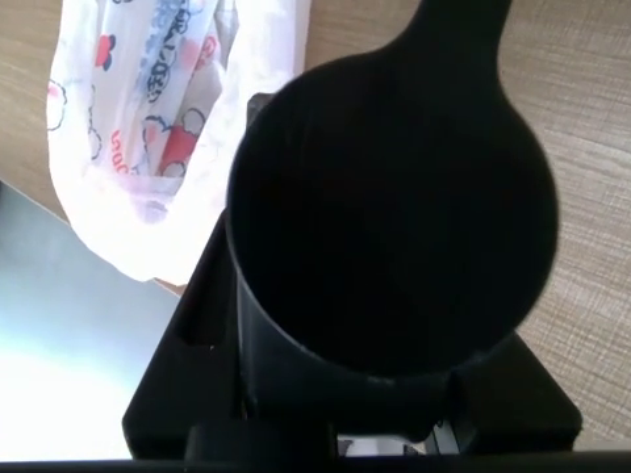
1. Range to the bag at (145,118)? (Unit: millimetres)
Roughly 371 mm from the viewpoint.
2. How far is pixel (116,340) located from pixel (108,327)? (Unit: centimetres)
About 5.2 cm.
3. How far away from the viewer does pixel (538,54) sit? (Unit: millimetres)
Close to 261 mm.
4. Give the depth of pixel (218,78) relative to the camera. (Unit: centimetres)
Roughly 34.7 cm from the viewpoint.
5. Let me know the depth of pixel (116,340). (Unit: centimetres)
Its depth is about 129.7 cm.
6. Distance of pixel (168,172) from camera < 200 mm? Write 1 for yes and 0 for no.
0
